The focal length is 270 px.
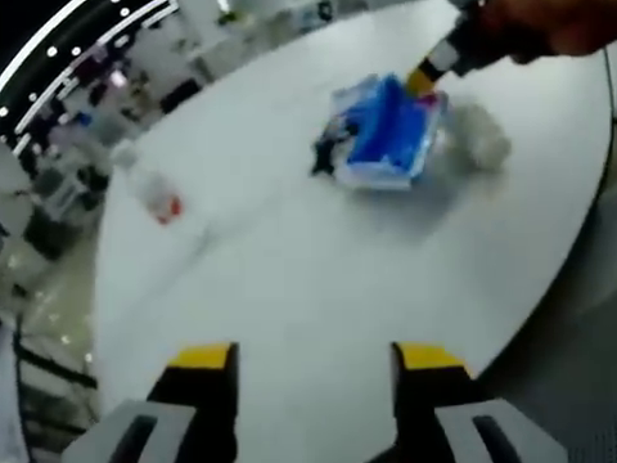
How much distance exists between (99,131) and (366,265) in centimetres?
250.7

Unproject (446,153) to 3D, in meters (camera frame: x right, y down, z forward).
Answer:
(0.176, -0.099, 0.309)

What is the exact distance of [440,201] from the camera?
0.272 m

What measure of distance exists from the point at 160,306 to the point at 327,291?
0.231 metres

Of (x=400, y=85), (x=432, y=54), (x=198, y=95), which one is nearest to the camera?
(x=432, y=54)

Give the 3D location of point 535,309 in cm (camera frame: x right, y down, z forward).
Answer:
(20.0, 6.9, 17.3)

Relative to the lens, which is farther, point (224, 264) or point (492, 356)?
point (224, 264)

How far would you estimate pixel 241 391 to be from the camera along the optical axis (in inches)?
8.73

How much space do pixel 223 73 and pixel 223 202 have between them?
2762 millimetres

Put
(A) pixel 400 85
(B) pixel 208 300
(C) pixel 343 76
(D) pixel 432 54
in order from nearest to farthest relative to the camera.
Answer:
(D) pixel 432 54, (A) pixel 400 85, (B) pixel 208 300, (C) pixel 343 76

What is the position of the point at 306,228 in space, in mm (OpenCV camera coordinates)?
(-2, -4, 315)

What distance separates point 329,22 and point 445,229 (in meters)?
2.550

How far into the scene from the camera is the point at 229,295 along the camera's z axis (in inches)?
11.63

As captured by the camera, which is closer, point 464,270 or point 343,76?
point 464,270

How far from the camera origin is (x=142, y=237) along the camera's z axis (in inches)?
17.23

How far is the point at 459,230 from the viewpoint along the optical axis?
244 mm

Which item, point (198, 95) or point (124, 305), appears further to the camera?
point (198, 95)

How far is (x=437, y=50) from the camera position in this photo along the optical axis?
0.183 metres

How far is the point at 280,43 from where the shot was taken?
2531 millimetres

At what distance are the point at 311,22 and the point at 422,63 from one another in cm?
269.6

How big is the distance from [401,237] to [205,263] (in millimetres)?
243

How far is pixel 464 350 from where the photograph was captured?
0.180 meters

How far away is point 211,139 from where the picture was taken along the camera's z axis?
1.863 ft
